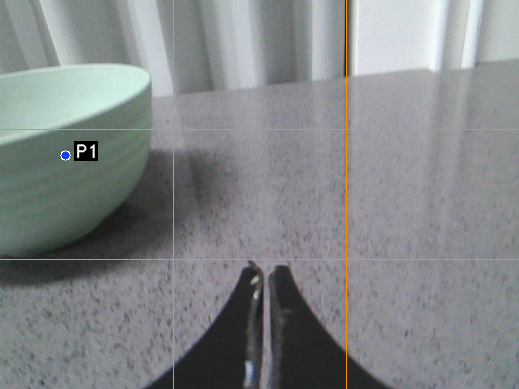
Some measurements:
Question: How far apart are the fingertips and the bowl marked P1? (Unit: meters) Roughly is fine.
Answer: 0.15m

